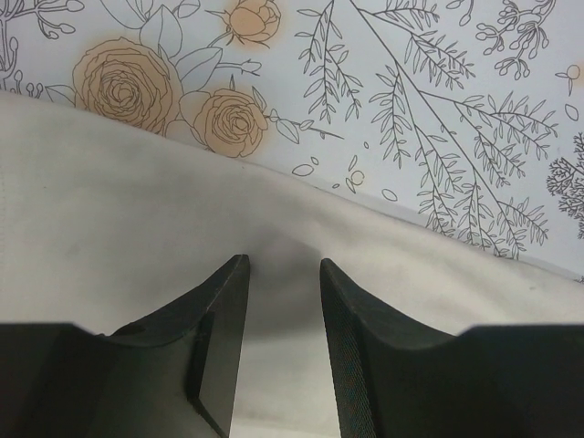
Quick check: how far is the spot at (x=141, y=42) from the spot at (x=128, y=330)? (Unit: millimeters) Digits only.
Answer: 108
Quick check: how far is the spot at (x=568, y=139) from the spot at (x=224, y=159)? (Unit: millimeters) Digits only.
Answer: 152
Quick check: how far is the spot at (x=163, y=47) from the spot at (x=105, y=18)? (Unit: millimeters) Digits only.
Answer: 22
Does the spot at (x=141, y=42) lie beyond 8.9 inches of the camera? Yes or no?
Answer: no
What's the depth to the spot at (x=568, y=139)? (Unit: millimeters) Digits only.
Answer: 158
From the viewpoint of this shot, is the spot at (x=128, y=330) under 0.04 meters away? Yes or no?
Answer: no
